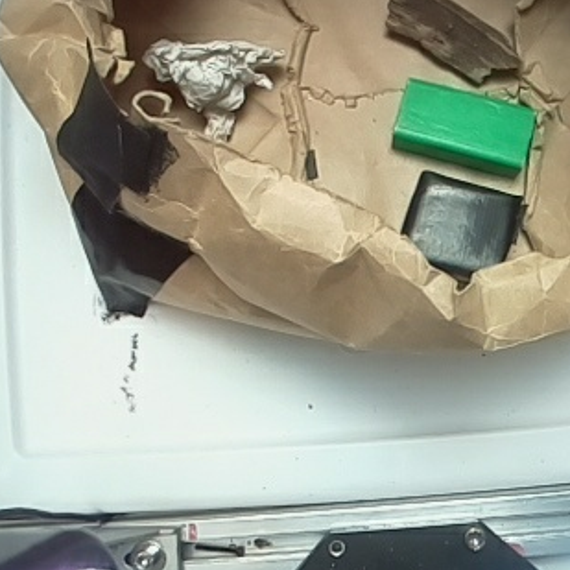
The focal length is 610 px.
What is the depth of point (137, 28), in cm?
29.1
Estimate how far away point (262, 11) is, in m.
0.291
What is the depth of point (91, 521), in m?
0.287
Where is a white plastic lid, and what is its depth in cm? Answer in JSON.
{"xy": [384, 408], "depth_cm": 28.5}
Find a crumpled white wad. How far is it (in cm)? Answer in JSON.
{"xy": [213, 72], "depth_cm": 26.5}
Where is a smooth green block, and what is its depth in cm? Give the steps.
Position in the image: (465, 126)
Edges: (399, 112), (529, 145)
Span in pixels = √((529 − 399)² + (145 − 112)²) = 134 px
Real span ≈ 6.0 cm
Depth = focal length × real span / span in pixels = 610 × 6.0 / 134 = 27.3 cm
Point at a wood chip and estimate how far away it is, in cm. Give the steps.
Position in the image: (451, 32)
Edges: (436, 61), (467, 9)
Span in pixels = √((467 − 436)² + (61 − 9)²) = 61 px
Real span ≈ 2.6 cm
Depth = focal length × real span / span in pixels = 610 × 2.6 / 61 = 26.0 cm
